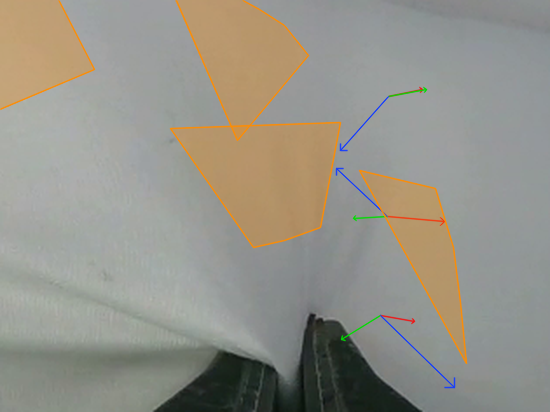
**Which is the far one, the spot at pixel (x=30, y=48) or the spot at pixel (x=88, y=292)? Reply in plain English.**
Depth comparison of the spot at pixel (x=30, y=48) and the spot at pixel (x=88, y=292): the farther is the spot at pixel (x=30, y=48).

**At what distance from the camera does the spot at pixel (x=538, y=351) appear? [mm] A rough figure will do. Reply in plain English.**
The distance from the camera to the spot at pixel (x=538, y=351) is 359 millimetres.

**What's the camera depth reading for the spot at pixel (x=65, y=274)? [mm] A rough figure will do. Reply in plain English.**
Along the camera's viewing axis, the spot at pixel (x=65, y=274) is 176 millimetres out.

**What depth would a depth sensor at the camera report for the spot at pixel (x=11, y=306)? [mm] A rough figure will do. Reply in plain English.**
In this image, the depth of the spot at pixel (x=11, y=306) is roughly 181 millimetres.

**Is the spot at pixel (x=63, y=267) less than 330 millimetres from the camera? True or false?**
True

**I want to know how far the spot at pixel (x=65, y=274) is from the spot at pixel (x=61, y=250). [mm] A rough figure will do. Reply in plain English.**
The spot at pixel (x=65, y=274) and the spot at pixel (x=61, y=250) are 7 millimetres apart.

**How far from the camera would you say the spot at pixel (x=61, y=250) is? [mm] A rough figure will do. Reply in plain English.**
From the viewpoint of this photo, the spot at pixel (x=61, y=250) is 178 millimetres away.

